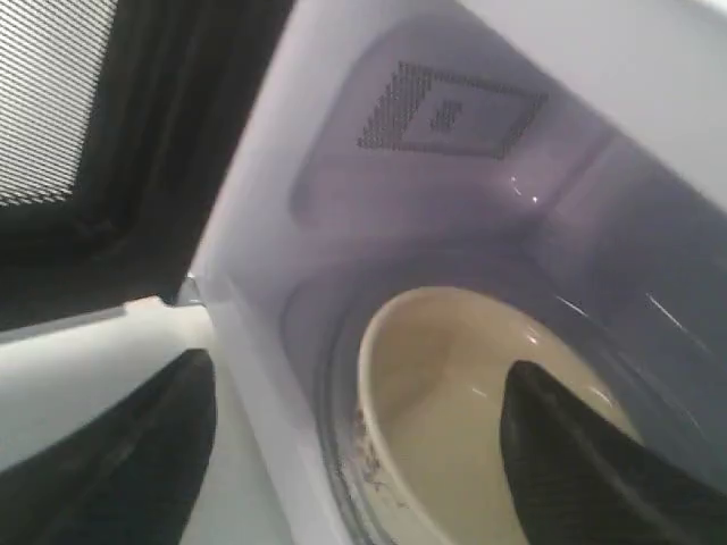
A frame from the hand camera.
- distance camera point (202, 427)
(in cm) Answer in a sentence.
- From where the picture was taken, point (202, 427) is about 8.5 cm away.
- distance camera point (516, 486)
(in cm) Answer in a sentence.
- From where the picture was taken, point (516, 486) is about 8.1 cm away.
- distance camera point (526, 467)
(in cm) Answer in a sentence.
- From where the picture was taken, point (526, 467) is about 7.8 cm away.
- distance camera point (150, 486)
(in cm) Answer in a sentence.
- From where the picture was taken, point (150, 486) is about 6.9 cm away.
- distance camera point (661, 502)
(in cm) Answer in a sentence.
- From where the picture was taken, point (661, 502) is about 6.5 cm away.
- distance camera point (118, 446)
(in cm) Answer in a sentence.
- From where the picture was taken, point (118, 446) is about 7.3 cm away.
